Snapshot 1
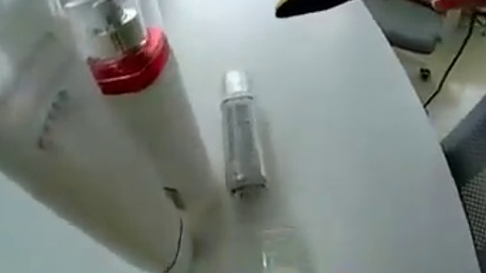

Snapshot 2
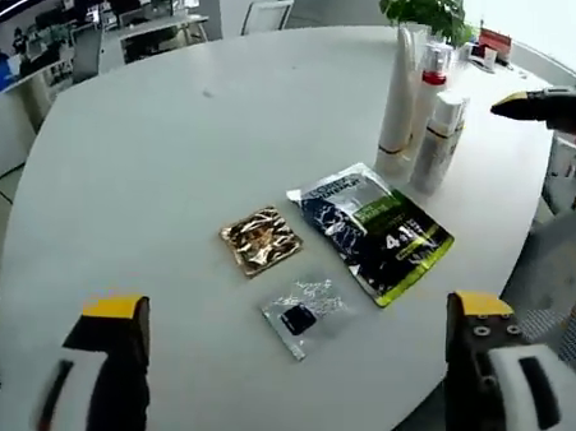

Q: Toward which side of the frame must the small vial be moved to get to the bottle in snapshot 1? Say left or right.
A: left
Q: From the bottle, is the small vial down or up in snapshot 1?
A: down
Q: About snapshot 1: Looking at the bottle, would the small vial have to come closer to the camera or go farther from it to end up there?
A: closer
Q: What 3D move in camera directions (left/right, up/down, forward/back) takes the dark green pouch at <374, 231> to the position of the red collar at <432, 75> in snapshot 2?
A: right by 8.5 cm / up by 17.5 cm / forward by 1.5 cm
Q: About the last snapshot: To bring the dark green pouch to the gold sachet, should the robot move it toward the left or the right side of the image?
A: left
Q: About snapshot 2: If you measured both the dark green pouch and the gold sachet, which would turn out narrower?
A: the gold sachet
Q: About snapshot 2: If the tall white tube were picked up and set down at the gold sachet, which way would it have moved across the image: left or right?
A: left
